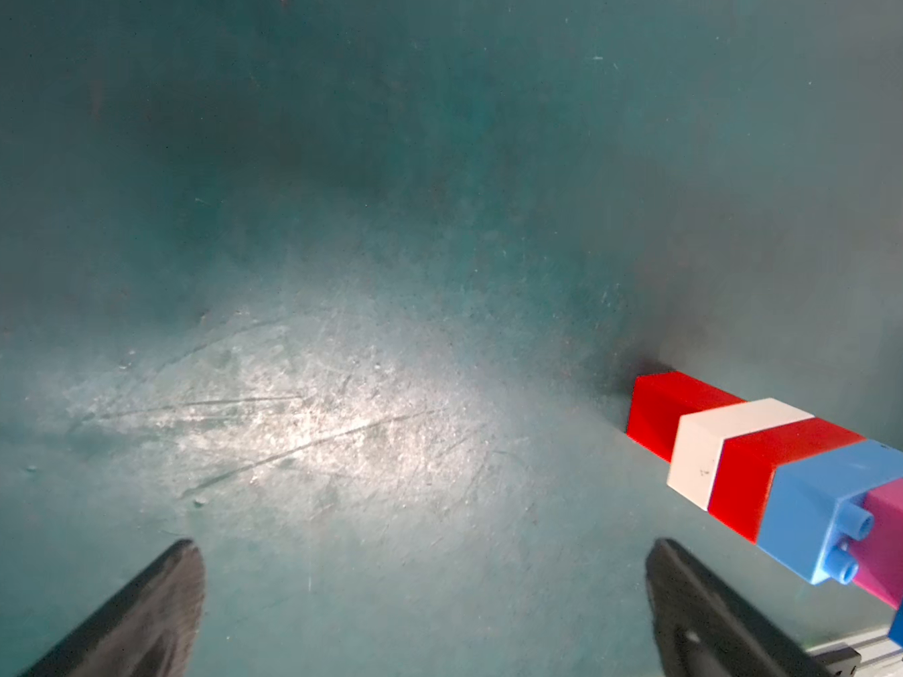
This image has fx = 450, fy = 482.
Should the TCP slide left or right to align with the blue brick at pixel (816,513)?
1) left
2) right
2
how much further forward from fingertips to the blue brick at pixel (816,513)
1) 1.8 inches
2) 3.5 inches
1
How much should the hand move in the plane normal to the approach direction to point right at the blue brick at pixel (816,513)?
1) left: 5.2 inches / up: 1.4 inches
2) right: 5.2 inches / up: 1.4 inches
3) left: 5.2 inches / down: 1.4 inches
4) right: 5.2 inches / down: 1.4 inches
4
